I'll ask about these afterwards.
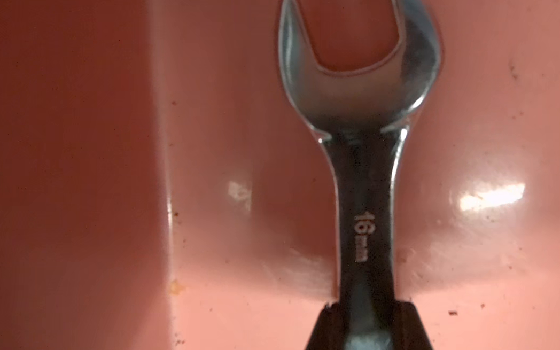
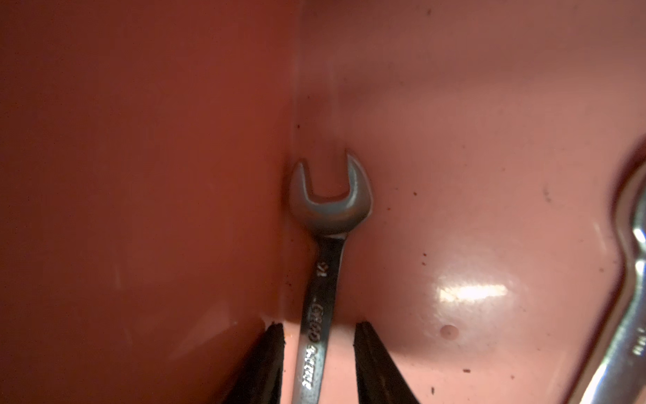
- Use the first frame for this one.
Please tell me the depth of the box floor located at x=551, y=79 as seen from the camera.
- ~6.7 cm
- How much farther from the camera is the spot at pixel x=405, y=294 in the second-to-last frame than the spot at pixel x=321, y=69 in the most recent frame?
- 2.6 cm
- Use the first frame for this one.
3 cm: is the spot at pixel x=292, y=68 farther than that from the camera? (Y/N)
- Y
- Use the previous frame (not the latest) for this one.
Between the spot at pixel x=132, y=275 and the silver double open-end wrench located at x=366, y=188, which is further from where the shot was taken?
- the spot at pixel x=132, y=275
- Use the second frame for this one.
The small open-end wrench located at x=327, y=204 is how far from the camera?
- ~8.1 cm
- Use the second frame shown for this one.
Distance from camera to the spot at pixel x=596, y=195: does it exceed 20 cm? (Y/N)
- N
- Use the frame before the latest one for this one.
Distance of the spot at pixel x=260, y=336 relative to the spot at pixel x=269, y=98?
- ~7.1 cm
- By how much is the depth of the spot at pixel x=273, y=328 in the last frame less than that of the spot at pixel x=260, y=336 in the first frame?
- 3.3 cm
